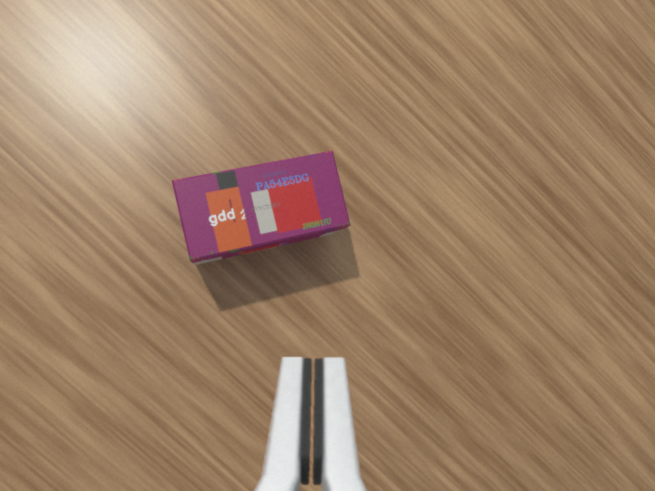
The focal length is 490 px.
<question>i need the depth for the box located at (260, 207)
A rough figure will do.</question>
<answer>20 cm.</answer>
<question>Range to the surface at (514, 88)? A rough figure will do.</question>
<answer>27 cm.</answer>
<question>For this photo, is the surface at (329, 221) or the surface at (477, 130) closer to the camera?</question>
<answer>The surface at (329, 221).</answer>
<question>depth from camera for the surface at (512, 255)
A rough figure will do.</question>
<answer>26 cm.</answer>
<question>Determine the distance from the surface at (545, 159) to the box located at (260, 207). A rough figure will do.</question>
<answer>17 cm.</answer>
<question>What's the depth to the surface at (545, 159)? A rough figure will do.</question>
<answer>27 cm.</answer>
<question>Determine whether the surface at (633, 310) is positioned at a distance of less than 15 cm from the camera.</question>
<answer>No.</answer>
